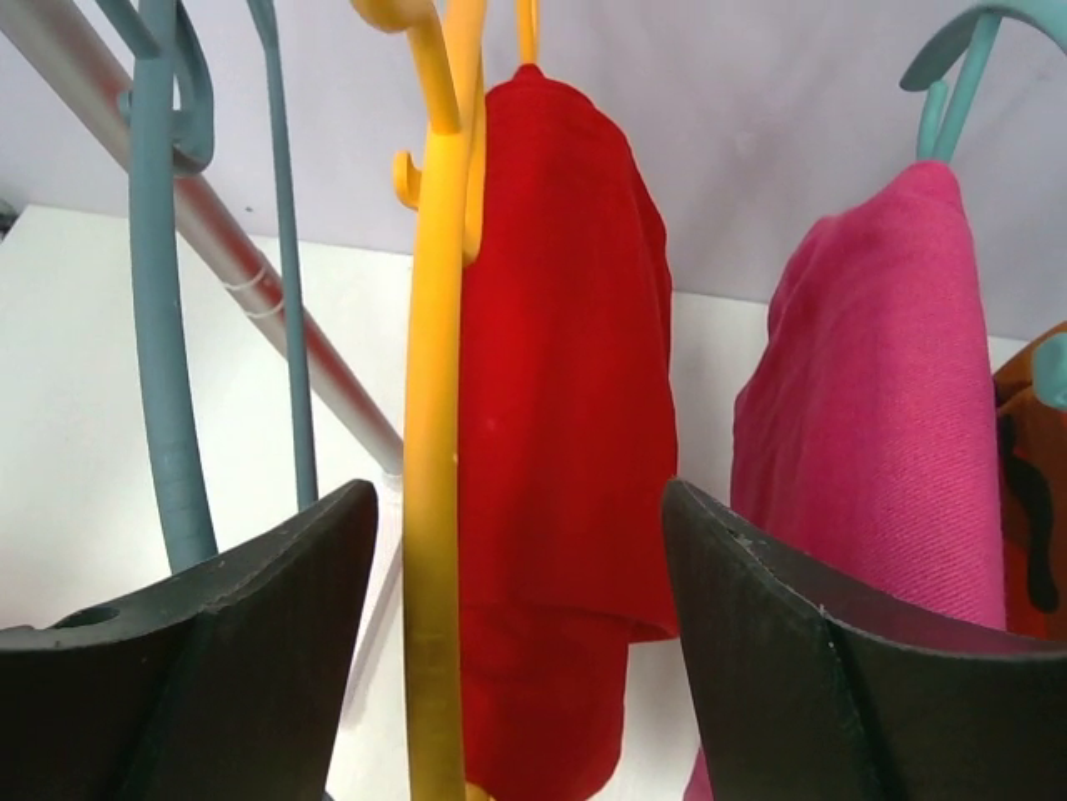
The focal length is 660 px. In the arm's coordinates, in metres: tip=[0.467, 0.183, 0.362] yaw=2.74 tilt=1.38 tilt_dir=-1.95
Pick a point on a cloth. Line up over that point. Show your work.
Cloth: at (569, 443)
Where the gripper would land: (530, 540)
Offset right in the image ~ 0.011 m
Offset up in the image ~ 0.031 m
Image right, in the arm's axes = (cos(yaw), sin(yaw)) = (cos(2.74), sin(2.74)) = (-0.920, 0.391)
Image up, in the arm's axes = (-sin(yaw), cos(yaw)) = (-0.391, -0.920)
Move = offset right * image right + offset up * image up = 0.011 * (-0.920, 0.391) + 0.031 * (-0.391, -0.920) = (-0.022, -0.024) m
Target = tip + move = (0.467, 0.183) + (-0.022, -0.024) = (0.445, 0.159) m
Length of the move = sqrt((-0.022)**2 + (-0.024)**2) = 0.033 m
Lined up before moving (within 0.02 m)? 0.033 >= 0.02, so no
